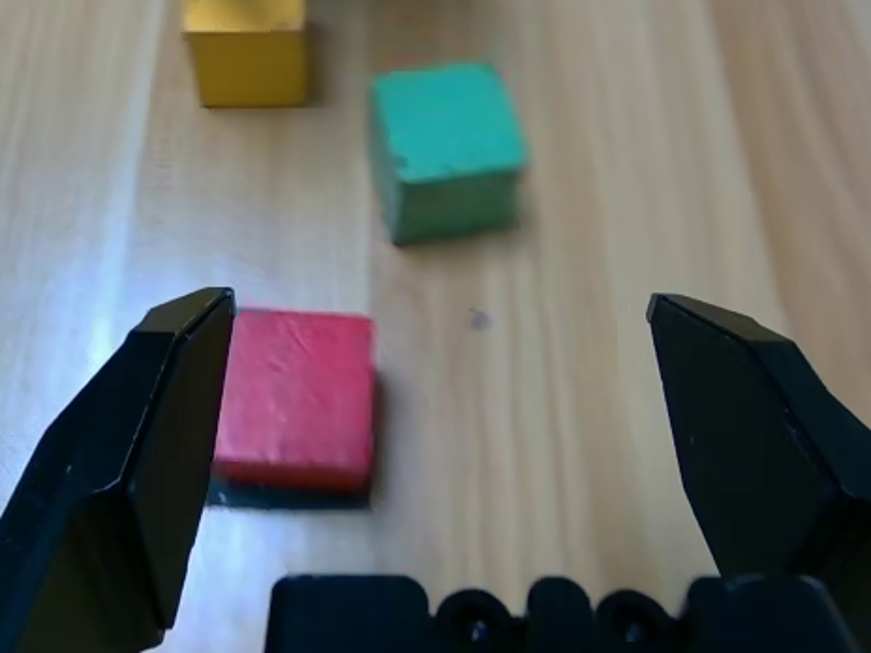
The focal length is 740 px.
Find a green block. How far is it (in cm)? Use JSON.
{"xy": [447, 141], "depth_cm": 22.7}
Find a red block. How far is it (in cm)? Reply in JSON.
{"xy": [297, 417], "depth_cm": 19.0}
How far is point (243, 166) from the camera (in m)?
0.260
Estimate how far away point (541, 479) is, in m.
0.214
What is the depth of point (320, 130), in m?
0.268
